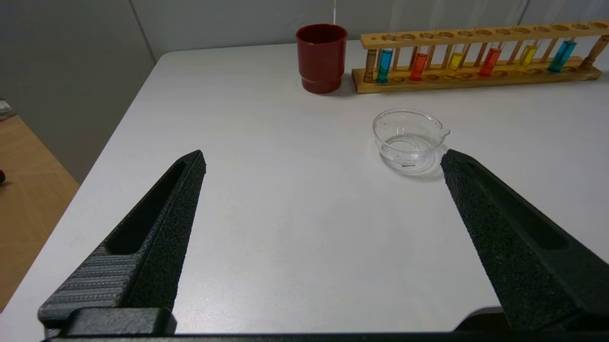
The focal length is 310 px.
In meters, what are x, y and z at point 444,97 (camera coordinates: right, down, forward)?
(0.229, -0.115, 0.489)

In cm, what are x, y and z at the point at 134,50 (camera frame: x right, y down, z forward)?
(-37.7, -26.7, 68.7)

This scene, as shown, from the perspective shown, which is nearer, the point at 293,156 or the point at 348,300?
the point at 348,300

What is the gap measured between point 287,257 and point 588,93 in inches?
21.04

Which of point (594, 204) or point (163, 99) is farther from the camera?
point (163, 99)

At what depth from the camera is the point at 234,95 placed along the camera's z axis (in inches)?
20.64

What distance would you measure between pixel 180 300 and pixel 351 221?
7.37 inches

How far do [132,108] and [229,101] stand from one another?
170 mm

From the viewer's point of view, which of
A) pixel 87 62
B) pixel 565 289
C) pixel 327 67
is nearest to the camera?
pixel 565 289

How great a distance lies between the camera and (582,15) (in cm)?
64.2

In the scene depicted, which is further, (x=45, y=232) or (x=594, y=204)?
(x=45, y=232)

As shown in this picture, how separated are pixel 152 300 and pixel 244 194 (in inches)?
11.69

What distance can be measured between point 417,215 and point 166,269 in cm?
30.2

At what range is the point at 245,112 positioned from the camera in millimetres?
487

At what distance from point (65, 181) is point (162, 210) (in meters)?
1.96

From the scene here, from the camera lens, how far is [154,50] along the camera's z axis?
0.68 metres

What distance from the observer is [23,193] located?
5.166 feet

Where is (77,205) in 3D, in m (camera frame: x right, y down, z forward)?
(-0.275, 0.045, 0.374)

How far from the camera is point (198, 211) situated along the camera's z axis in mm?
358

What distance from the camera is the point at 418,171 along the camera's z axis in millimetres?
383

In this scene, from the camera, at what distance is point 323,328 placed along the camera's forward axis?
0.26 m

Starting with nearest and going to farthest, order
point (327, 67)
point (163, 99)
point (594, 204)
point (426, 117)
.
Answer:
point (594, 204), point (426, 117), point (327, 67), point (163, 99)

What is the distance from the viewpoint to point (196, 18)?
638 millimetres
